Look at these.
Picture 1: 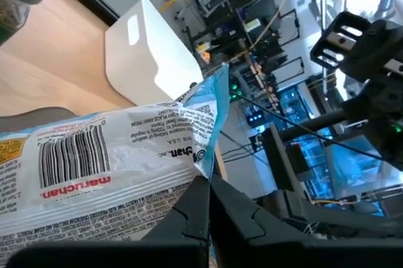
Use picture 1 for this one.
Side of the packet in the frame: left.
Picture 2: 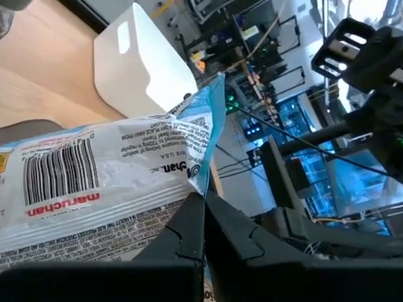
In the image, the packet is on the left.
